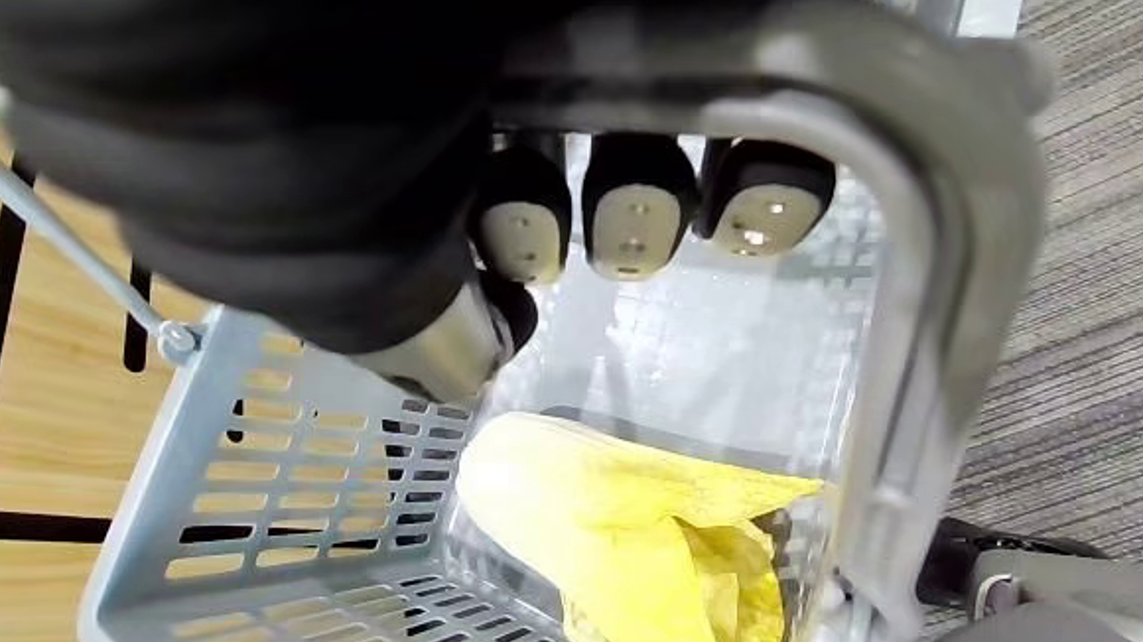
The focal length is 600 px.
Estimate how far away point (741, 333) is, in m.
0.360
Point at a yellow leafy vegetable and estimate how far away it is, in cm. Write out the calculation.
Pixel: (647, 540)
Edges: (509, 552), (783, 620)
Apparent size = sqrt((783 - 509)**2 + (620 - 552)**2) = 282 px
Actual size ~ 14.8 cm
Distance from the camera = focal length * actual size / apparent size = 600 * 14.8 / 282 = 31.5 cm
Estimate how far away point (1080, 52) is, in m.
0.580
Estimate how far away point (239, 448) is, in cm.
29.2
